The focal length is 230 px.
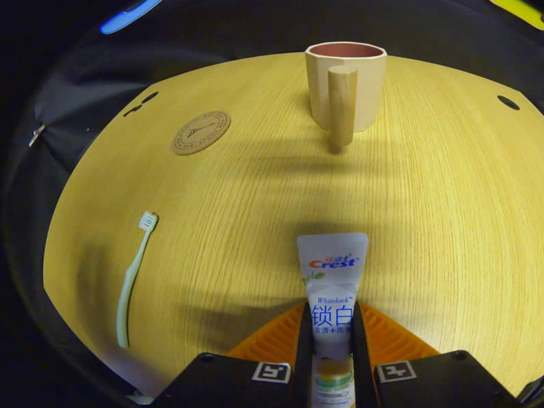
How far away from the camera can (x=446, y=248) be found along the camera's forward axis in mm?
134

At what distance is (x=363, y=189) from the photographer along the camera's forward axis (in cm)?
18.3

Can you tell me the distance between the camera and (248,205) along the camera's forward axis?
0.672ft

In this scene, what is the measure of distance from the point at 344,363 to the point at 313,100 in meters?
0.271

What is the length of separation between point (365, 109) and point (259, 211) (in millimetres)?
160

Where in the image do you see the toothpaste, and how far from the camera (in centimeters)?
(332,279), 12.6 centimeters

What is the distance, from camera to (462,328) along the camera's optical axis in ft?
0.311

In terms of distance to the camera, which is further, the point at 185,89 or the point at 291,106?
the point at 185,89

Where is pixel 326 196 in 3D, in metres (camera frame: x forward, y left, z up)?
(0.188, -0.047, 0.007)

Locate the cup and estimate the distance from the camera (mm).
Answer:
[345, 87], 135 mm

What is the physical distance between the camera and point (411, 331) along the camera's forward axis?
111 mm

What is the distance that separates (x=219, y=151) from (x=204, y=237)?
11.9 centimetres

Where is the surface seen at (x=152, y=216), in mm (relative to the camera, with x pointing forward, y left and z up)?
(221, 137, -14)

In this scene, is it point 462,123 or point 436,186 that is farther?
point 462,123

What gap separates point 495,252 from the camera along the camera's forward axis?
0.372 ft

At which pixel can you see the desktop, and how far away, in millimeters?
(472, 218), 137 millimeters

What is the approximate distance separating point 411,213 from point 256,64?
0.485m

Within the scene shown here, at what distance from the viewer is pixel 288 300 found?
15.2cm

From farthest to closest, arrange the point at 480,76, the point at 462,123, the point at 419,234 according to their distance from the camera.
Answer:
the point at 480,76 → the point at 462,123 → the point at 419,234

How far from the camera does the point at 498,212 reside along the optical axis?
128mm
